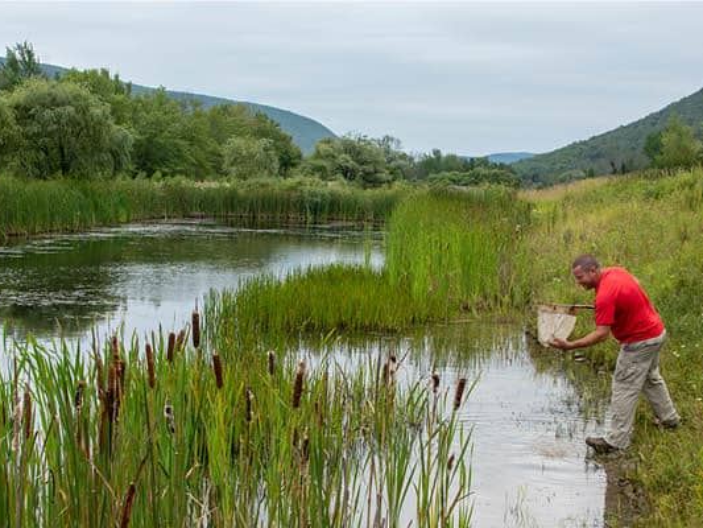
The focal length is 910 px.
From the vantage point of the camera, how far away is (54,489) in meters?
3.24

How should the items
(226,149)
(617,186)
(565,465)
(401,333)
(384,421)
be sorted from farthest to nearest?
(226,149)
(617,186)
(401,333)
(565,465)
(384,421)

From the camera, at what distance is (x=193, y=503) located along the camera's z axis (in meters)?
4.01

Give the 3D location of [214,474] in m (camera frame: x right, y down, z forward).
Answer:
(-0.53, 0.80, 3.45)

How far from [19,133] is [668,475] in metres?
31.6

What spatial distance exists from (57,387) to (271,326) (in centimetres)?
583

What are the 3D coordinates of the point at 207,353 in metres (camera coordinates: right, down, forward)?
(-1.20, 0.74, 7.50)

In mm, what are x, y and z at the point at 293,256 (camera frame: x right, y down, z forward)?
(-1348, -167, 20927)

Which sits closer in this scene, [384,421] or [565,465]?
[384,421]

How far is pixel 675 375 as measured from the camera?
301 inches

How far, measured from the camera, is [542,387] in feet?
27.6

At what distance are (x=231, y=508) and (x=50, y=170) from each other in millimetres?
32769

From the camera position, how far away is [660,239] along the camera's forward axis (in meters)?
12.6

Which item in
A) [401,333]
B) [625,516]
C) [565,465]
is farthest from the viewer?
[401,333]

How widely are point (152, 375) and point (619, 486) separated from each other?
374cm

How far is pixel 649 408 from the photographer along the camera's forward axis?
23.9ft

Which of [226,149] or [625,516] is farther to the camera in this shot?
[226,149]

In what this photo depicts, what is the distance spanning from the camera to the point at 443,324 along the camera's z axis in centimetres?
1157

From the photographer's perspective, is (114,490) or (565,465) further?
(565,465)

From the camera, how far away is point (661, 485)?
546cm

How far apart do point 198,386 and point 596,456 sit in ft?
10.5

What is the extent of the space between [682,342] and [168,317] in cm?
615

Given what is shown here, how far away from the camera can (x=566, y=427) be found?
707 centimetres
